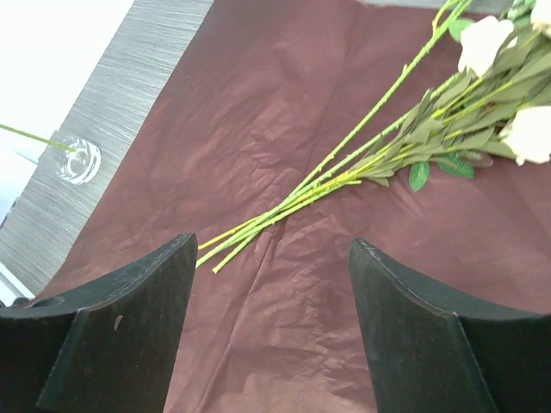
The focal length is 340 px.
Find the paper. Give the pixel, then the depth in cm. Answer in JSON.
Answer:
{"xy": [258, 112], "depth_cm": 41.5}

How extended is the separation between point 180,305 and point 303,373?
8.72 inches

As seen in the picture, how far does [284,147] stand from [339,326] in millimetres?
202

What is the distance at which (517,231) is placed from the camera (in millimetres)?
285

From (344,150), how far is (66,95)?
1.705 feet

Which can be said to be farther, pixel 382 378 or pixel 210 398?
pixel 210 398

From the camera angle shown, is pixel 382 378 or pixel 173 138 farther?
pixel 173 138

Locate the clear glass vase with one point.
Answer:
(77, 161)

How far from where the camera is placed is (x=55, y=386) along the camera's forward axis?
0.061 metres

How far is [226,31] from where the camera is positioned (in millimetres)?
478

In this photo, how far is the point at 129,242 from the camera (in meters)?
0.435

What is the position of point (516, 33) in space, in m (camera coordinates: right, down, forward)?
(0.189, -0.136, 0.263)

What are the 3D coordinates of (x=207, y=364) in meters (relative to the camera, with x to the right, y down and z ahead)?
(-0.072, 0.165, 0.350)

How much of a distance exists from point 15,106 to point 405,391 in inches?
28.15

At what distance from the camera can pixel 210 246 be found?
15.46 inches

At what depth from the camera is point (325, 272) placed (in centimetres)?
33.3

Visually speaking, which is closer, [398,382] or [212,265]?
[398,382]

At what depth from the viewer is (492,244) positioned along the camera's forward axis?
28.9 centimetres

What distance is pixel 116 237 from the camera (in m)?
0.443
